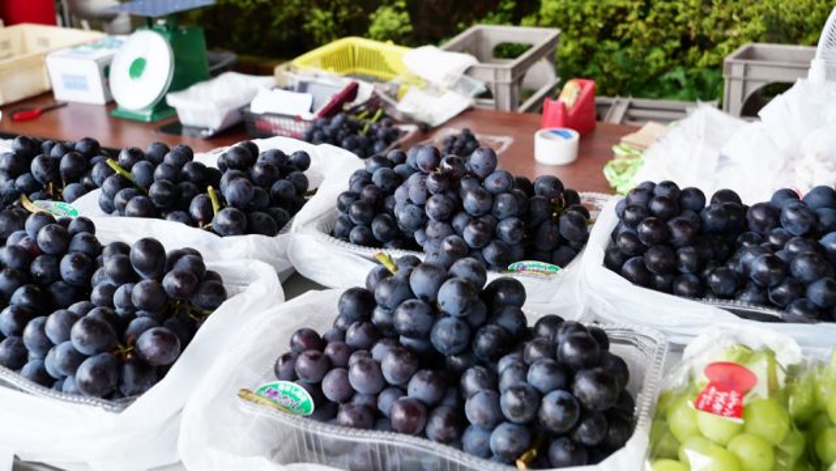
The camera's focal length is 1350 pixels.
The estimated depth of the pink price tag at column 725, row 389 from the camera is 43.7 inches.
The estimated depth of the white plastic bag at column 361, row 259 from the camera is 55.2 inches.
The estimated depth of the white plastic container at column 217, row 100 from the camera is 83.5 inches.
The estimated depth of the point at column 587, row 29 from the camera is 119.4 inches.
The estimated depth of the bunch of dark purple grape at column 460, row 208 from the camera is 53.3 inches.
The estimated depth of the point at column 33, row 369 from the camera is 49.1 inches.
